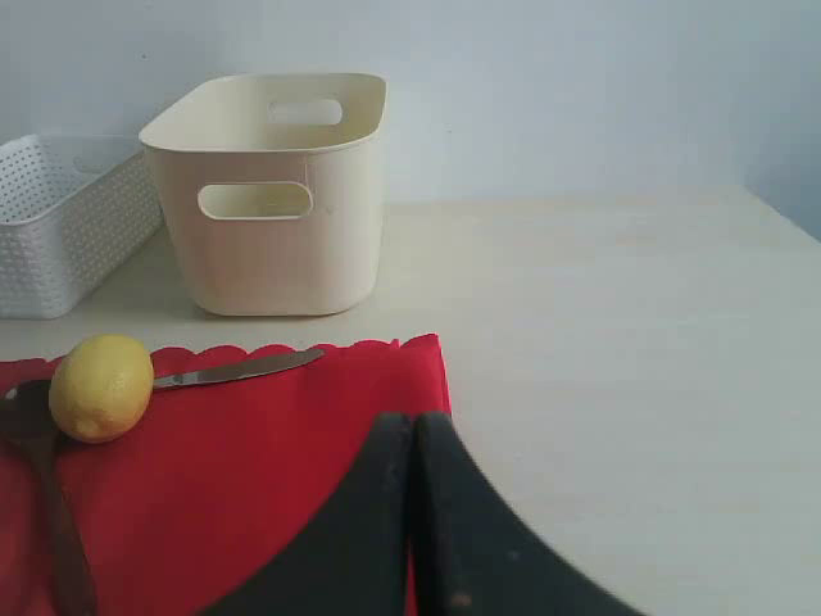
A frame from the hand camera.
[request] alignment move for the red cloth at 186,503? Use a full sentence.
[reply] Pointing the fingers straight at the red cloth at 186,503 calls for a shift of 0.119 m to the left and 0.158 m down.
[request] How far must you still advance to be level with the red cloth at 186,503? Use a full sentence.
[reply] Depth-wise, along the approach, the red cloth at 186,503 lies in front of the fingers by 0.181 m.
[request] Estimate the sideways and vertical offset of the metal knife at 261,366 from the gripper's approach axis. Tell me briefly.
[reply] Go 0.101 m to the left and 0.136 m down.
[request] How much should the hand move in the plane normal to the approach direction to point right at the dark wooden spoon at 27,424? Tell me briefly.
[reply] You'd move 0.227 m to the left and 0.140 m down.
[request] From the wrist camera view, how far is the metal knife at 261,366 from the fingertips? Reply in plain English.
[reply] Straight-line range from the fingertips to the metal knife at 261,366: 0.341 m.
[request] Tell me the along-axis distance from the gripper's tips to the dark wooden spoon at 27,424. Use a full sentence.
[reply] The axial distance from the jaws to the dark wooden spoon at 27,424 is 0.231 m.
